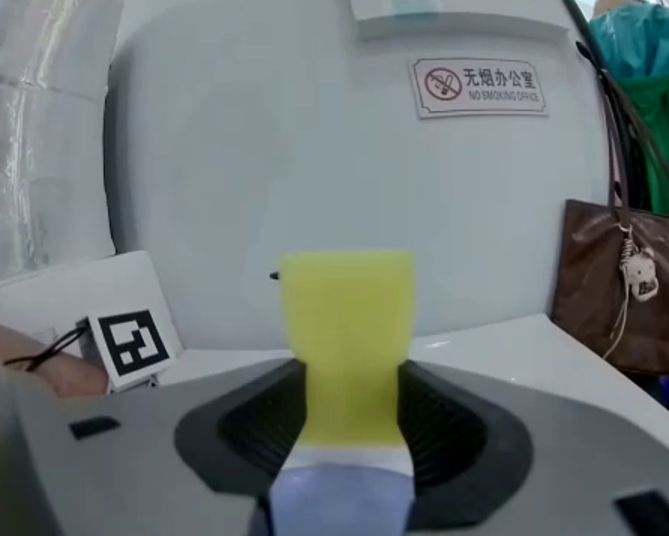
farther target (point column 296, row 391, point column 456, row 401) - Point column 296, row 391.
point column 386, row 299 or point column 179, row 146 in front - Point column 386, row 299.
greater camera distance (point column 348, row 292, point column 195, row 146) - Point column 195, row 146.
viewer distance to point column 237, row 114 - 0.36 meters.
